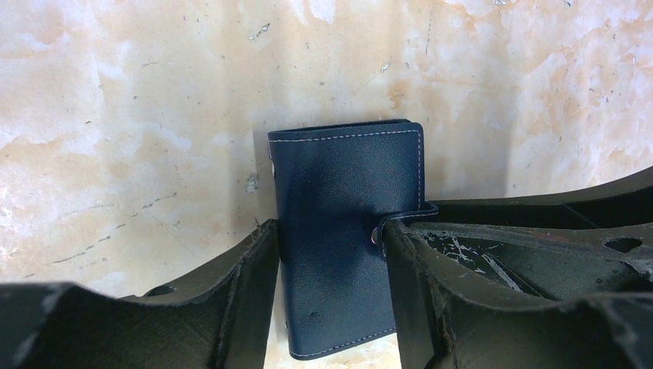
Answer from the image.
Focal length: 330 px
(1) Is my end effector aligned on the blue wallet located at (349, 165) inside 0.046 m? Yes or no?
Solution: yes
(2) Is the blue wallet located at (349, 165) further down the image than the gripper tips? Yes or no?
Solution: no
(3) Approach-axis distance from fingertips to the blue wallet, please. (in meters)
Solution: 0.018 m
